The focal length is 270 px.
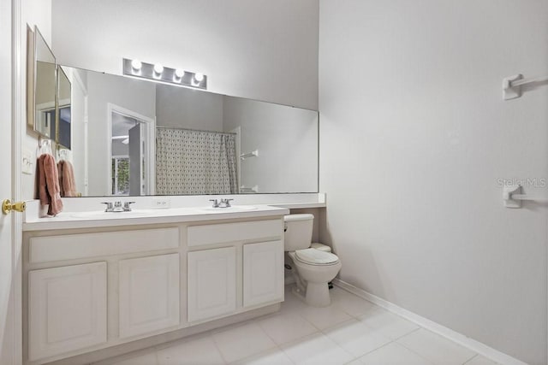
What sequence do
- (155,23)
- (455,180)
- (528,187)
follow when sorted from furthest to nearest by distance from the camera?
1. (155,23)
2. (455,180)
3. (528,187)

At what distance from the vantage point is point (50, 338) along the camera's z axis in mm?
1324

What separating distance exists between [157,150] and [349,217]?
5.74 ft

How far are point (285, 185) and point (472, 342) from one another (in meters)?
1.79

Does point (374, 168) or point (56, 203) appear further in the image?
point (374, 168)

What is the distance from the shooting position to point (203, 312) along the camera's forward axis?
1.71 metres

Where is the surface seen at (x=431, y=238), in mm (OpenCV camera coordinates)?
(1085, 382, 1840)

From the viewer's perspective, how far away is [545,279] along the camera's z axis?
136 centimetres

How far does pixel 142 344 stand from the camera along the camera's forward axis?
64.2 inches

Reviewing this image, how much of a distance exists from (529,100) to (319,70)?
1.84 m

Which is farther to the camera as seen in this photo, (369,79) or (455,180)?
(369,79)

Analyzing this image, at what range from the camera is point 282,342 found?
171 centimetres

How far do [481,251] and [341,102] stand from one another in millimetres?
1647

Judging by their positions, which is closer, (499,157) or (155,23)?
(499,157)

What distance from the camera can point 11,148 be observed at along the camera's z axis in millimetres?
1133

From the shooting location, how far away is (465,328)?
1.67m

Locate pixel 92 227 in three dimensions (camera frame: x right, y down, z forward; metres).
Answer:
(-0.95, 0.24, 1.40)

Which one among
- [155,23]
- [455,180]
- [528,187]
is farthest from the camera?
[155,23]

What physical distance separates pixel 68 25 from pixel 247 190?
1727mm

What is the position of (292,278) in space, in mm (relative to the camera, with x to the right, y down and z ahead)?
(184, 958, 2678)

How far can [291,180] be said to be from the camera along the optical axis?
2723 millimetres

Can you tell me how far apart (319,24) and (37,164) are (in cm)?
277

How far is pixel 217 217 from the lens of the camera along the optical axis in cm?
173
